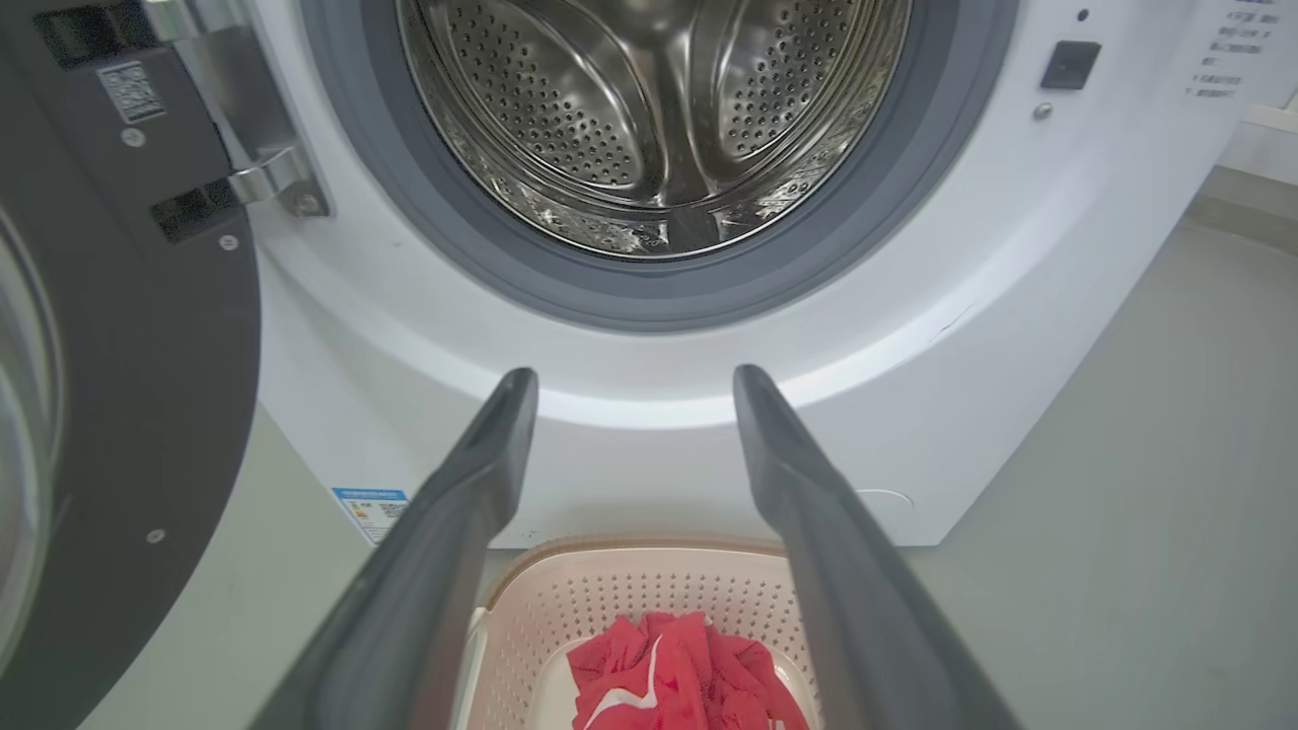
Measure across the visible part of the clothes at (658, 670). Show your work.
Real span ≈ 18.4 cm
Endpoints: (571, 670), (776, 670)
Span in pixels = 776 - 571 = 205 px
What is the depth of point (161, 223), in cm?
21.7
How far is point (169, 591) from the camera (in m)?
0.256
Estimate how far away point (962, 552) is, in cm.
54.2
